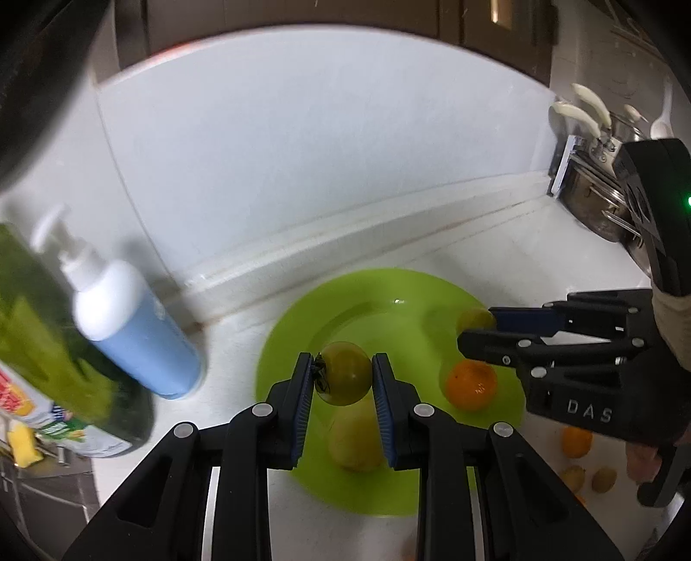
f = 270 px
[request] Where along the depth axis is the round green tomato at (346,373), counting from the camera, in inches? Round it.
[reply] It's 4 in away.
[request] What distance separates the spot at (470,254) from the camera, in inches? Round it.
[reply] Around 12 in.
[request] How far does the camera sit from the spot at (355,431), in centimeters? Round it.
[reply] Looks like 14 cm.
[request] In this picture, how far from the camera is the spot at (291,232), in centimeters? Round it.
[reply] It's about 25 cm away.
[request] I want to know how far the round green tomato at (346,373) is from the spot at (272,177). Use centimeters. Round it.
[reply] It comes to 17 cm.
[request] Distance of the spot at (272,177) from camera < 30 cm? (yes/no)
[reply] Yes.
